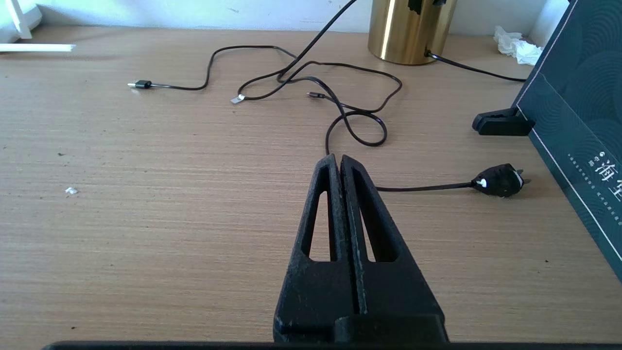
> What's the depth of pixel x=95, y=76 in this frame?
17.5 in
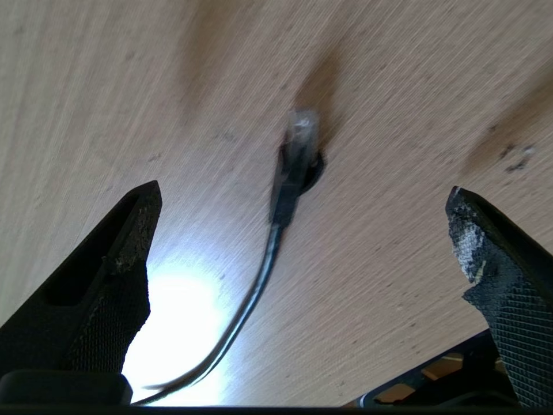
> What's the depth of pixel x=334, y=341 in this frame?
7.7 in
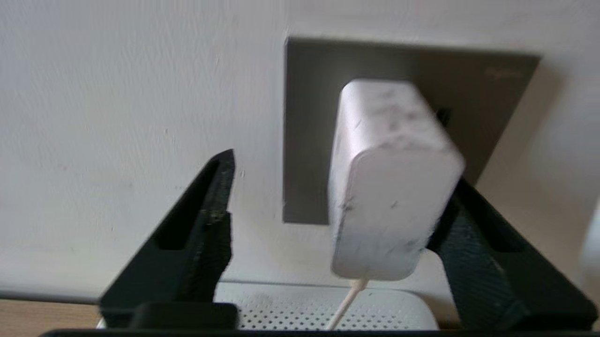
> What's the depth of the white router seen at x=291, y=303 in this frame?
7.3 in
